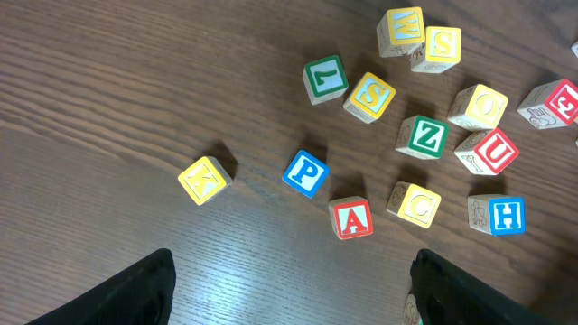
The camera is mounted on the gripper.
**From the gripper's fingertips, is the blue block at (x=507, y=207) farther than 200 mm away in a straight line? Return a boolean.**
true

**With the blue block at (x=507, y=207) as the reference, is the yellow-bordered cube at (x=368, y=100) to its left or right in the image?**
left

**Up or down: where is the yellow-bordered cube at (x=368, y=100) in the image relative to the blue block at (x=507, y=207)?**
up

